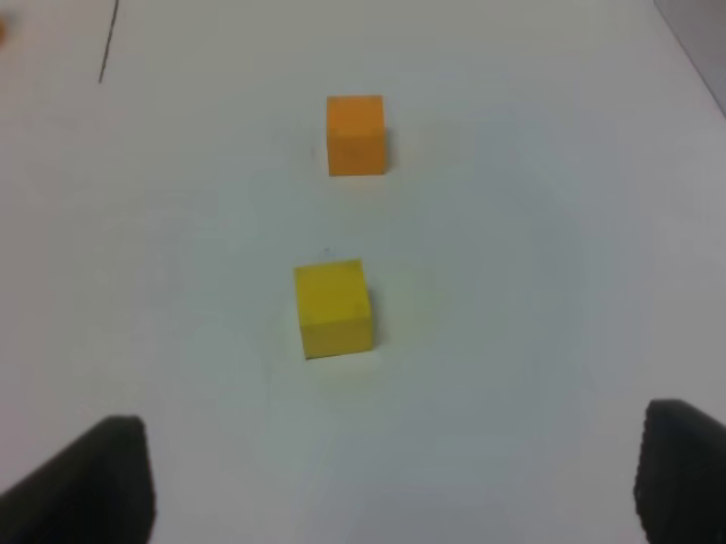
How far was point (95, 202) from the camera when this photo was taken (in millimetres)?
485

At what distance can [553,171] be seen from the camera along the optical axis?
0.511 meters

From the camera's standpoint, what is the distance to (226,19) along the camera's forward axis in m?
0.627

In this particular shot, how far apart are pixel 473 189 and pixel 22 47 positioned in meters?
0.406

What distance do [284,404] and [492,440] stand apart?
117 mm

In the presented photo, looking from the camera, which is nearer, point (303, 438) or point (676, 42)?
point (303, 438)

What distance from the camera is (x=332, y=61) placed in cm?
59.2

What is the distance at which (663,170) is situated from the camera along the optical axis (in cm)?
51.3

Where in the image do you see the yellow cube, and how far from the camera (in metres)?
[335,307], 0.382 metres

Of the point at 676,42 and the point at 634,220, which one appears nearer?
the point at 634,220

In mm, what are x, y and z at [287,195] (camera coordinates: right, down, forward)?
(-56, -55, 492)

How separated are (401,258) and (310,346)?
98 millimetres

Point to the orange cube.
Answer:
[354, 135]

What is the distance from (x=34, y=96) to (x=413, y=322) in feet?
1.189

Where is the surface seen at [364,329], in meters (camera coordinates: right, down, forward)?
(0.000, 0.032, 0.390)

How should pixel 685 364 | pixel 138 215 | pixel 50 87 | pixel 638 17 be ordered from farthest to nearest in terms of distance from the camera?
pixel 638 17 > pixel 50 87 > pixel 138 215 > pixel 685 364

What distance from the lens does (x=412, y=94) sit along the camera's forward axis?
0.566m

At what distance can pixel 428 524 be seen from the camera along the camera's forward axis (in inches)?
13.78

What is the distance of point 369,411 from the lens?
388mm
